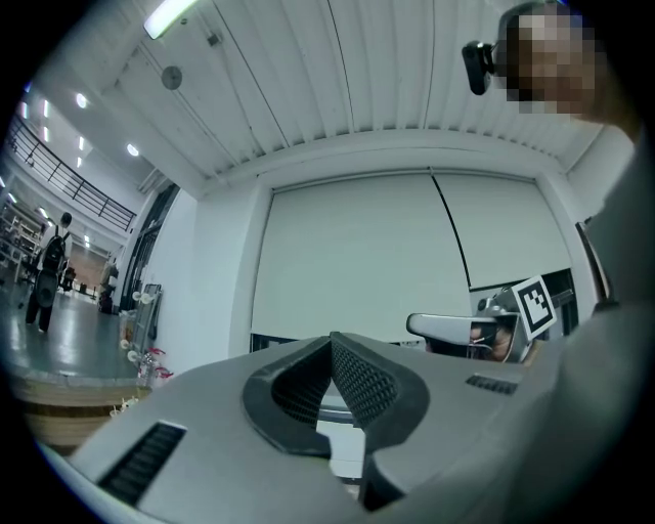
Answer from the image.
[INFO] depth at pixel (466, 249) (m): 0.942
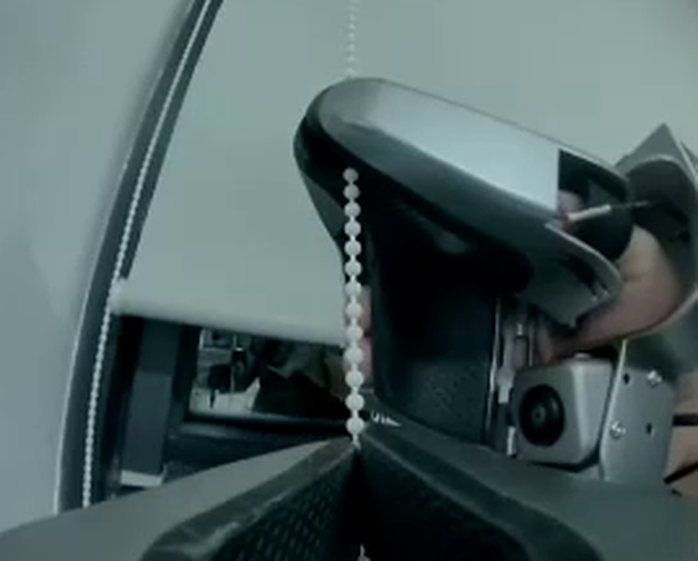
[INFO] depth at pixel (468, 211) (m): 0.112
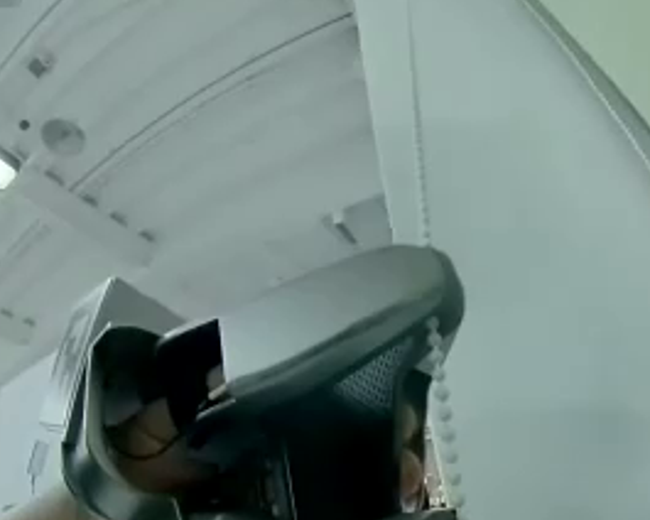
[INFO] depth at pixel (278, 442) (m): 0.131
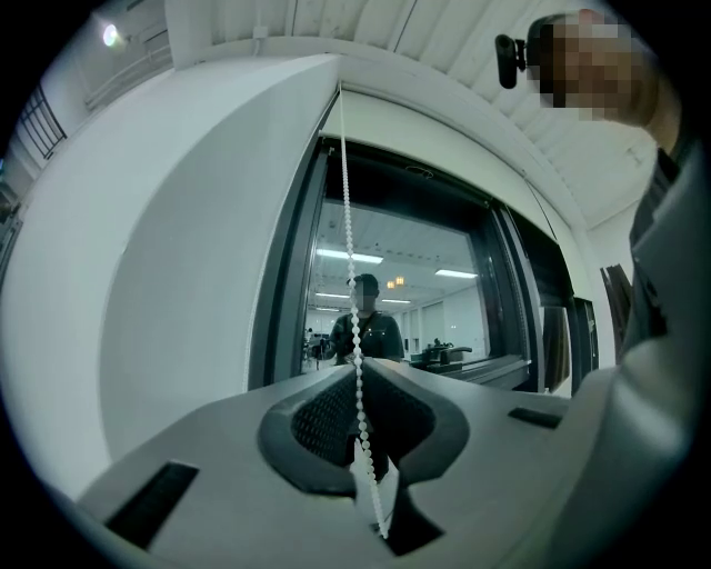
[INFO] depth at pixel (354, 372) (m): 0.098
